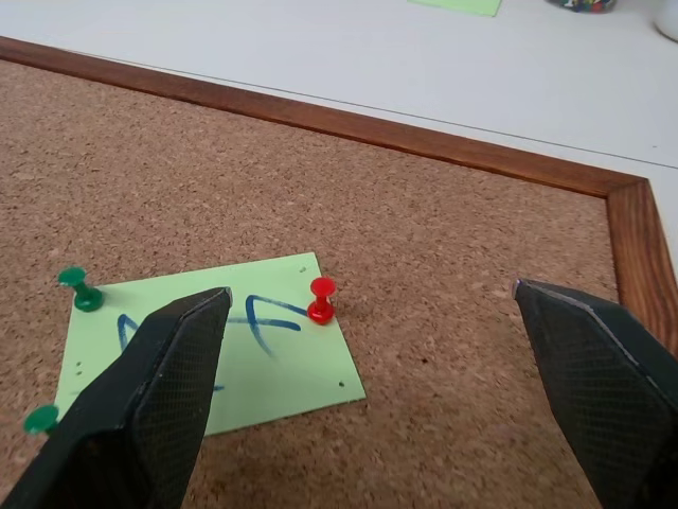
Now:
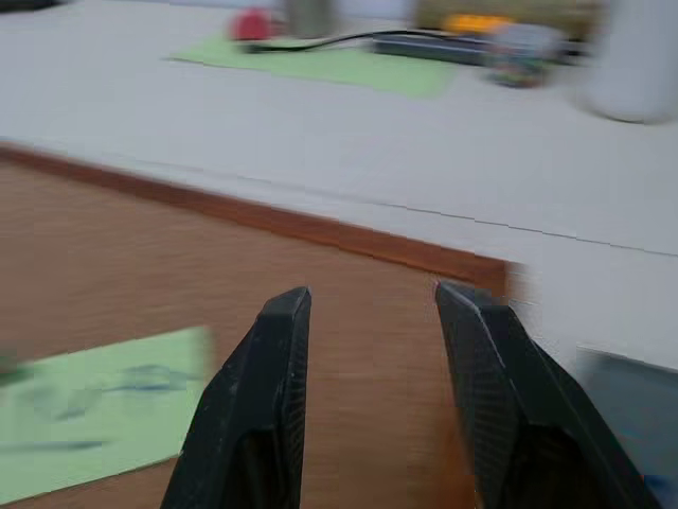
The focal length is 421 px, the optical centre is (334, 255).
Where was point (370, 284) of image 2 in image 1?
[497, 199]
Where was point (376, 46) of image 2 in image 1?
out of view
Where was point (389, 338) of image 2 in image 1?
[538, 255]
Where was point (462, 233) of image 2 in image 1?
[567, 153]
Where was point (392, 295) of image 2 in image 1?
[525, 210]
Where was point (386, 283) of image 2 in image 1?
[514, 198]
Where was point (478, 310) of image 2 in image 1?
on the gripper
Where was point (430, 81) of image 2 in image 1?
[485, 0]
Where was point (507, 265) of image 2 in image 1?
[644, 182]
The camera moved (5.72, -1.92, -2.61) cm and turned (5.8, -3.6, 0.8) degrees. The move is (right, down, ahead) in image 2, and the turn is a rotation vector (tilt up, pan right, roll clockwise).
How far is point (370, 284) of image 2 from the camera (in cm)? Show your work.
Match in image 1: (497, 199)
Lens distortion: small
Without the rotation = (497, 199) rotated by (-5.8, 3.6, -0.8) degrees = (526, 239)
Disparity in x = 526 − 370 = 156 px
Pixels from centre = 526 − 334 = 192 px
Depth = (focal length × move right − pixels from centre × move ahead) ÷ disparity = (421 × 5.72 − 192 × (-2.61)) ÷ 156 = (2408.12 − (-501.12)) ÷ 156 = 2909.24 ÷ 156 = 18.6 cm
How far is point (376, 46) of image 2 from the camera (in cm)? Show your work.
Match in image 1: out of view, so can't triangulate
Depth by eye ≈ 44.0 cm
